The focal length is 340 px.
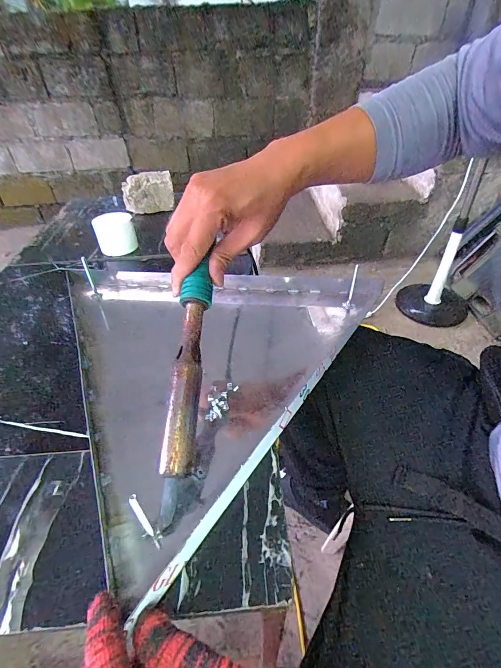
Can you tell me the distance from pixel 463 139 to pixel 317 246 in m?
1.41

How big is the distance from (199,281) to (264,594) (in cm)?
24.8

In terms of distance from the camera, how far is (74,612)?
225mm

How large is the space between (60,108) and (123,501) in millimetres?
2585

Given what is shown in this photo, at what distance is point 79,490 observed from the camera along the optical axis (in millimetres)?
287

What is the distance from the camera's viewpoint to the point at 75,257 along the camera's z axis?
1.970ft

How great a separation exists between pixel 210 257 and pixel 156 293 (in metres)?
0.23

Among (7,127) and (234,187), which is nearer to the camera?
(234,187)

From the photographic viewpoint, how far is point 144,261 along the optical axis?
59.1 cm

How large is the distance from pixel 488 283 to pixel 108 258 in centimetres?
148.4

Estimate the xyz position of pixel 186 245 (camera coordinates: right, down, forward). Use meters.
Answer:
(-0.058, -0.081, 0.312)

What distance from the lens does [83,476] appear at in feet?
0.97

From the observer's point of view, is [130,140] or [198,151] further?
[198,151]

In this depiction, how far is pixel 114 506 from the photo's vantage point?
0.28 meters

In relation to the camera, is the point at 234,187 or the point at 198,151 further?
the point at 198,151

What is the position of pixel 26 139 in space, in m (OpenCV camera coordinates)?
(-1.443, -1.248, 2.200)

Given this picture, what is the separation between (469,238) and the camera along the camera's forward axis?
1496 millimetres

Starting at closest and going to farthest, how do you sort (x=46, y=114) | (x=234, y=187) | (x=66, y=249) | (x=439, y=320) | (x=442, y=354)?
(x=234, y=187)
(x=442, y=354)
(x=66, y=249)
(x=439, y=320)
(x=46, y=114)

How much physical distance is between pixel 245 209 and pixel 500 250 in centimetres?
154.1

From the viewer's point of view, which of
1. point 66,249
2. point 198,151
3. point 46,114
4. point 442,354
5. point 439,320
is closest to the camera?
point 442,354

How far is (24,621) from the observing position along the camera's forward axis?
223mm

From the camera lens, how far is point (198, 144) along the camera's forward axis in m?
2.56

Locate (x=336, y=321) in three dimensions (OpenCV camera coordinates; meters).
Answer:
(0.128, -0.019, 0.508)
